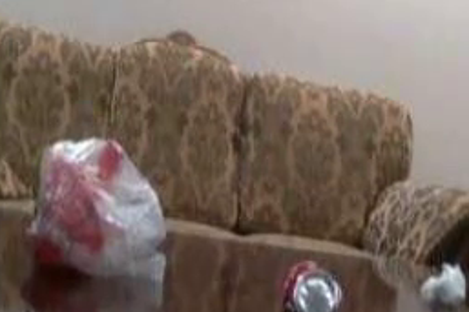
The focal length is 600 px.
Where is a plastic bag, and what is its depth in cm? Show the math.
Position in the image: (99, 225)
Edge pixels: (36, 203), (160, 210)
Size in pixels = √((160 - 36)² + (210 - 203)²) = 124 px
True size ≈ 16.3 cm
Distance from the camera = focal length × true size / size in pixels = 600 × 16.3 / 124 = 78.9 cm
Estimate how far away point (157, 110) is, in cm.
240.0
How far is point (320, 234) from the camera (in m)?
2.472
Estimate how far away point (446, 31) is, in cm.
300.3
